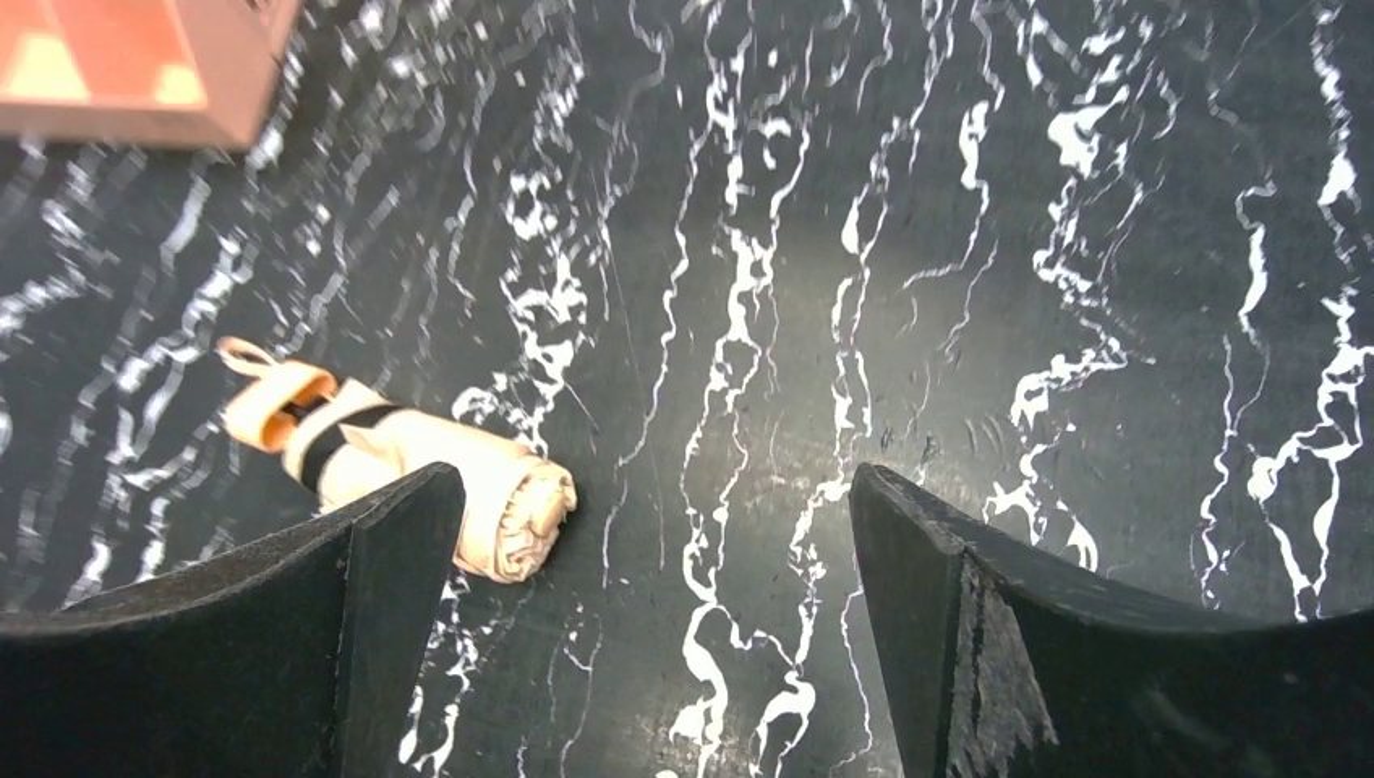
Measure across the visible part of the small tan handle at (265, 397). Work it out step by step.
Actual size ≈ 4.7 cm
Edges: (249, 444), (278, 362)
Apparent size = √((278 - 249)² + (444 - 362)²) = 87 px
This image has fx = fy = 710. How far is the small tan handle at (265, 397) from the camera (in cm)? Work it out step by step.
Depth = focal length · actual size / apparent size = 710 · 4.7 / 87 = 38.4 cm
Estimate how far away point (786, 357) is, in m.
0.364
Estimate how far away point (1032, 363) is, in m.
0.347
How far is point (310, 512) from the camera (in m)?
0.374
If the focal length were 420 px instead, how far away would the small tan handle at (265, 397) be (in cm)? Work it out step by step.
Depth = focal length · actual size / apparent size = 420 · 4.7 / 87 = 22.7 cm
